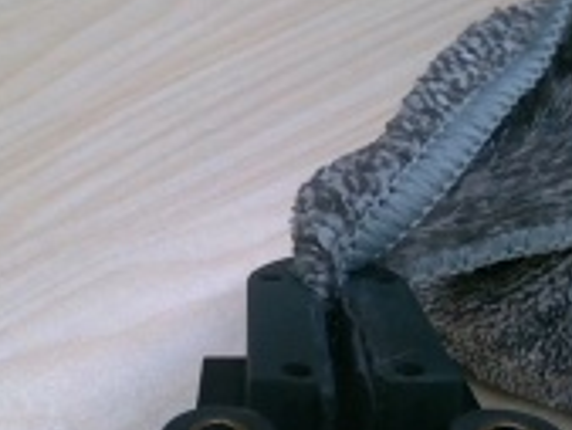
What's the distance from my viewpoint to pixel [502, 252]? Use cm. Around 12.8 cm.
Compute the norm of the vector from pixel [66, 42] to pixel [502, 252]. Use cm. Around 17.9 cm.
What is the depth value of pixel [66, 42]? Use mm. Around 252 mm.
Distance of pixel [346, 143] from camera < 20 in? Yes.
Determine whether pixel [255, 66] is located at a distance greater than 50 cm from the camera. No.
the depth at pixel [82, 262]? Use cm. Around 19.5 cm.
